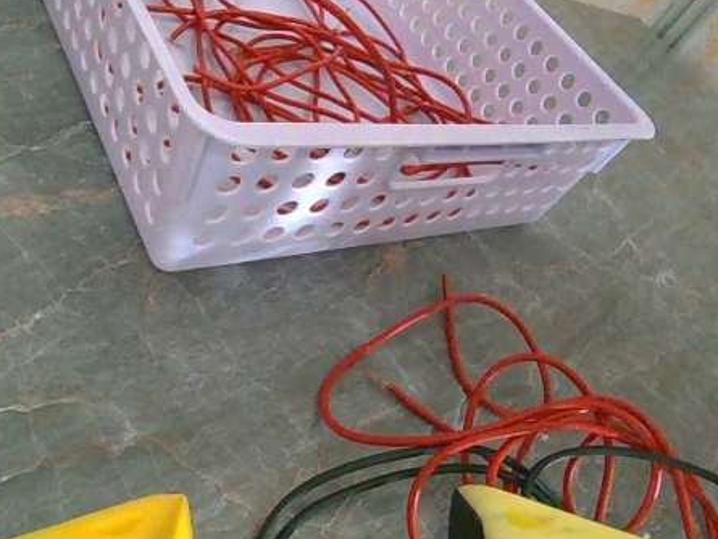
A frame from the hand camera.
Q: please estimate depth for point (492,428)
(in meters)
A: 0.219m
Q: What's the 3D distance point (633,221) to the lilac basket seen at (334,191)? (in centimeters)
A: 28.1cm
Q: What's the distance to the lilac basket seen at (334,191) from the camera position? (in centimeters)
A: 24.1cm
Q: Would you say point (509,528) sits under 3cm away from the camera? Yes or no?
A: No
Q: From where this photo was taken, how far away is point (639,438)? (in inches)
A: 9.3in
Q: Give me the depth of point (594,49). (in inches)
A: 25.3in
